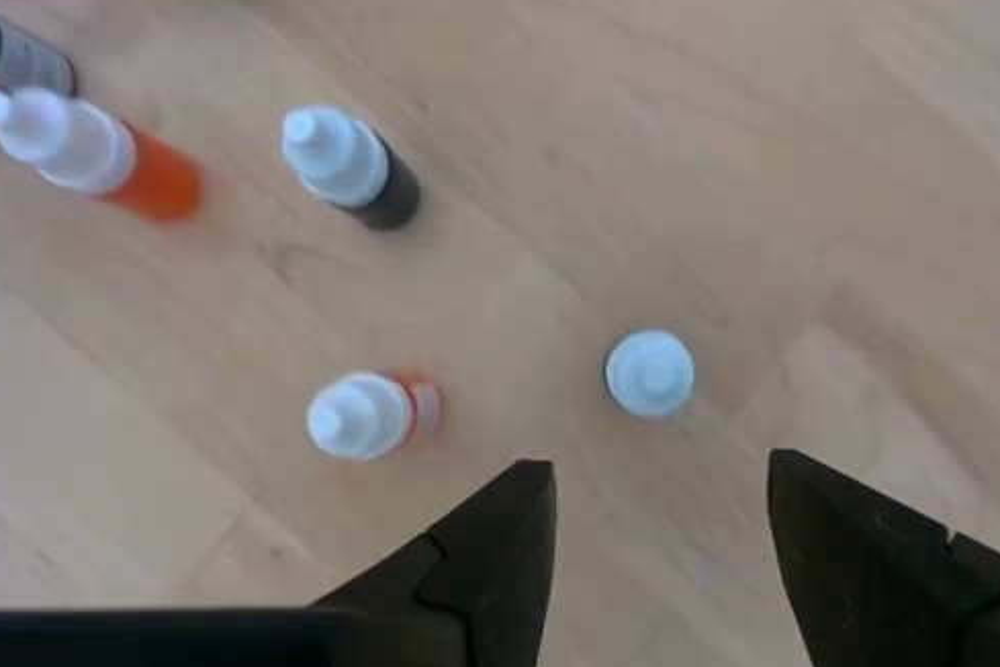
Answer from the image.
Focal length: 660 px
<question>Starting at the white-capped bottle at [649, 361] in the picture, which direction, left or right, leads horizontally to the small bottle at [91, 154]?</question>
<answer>left</answer>
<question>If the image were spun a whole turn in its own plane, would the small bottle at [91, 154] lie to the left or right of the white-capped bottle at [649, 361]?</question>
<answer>left</answer>
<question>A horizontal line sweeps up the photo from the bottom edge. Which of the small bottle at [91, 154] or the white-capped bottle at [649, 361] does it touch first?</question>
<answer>the white-capped bottle</answer>
